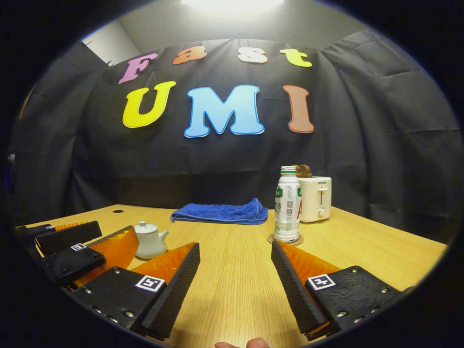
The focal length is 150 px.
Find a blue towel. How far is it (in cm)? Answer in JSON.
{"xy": [247, 214], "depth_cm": 54.6}
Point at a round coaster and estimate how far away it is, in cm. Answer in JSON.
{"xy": [297, 242], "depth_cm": 33.3}
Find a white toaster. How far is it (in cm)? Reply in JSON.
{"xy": [316, 185], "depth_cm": 44.9}
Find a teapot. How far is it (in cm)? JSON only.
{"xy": [151, 238], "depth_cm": 24.1}
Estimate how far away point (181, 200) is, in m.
0.727
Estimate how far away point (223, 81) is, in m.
0.667
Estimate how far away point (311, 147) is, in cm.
69.3
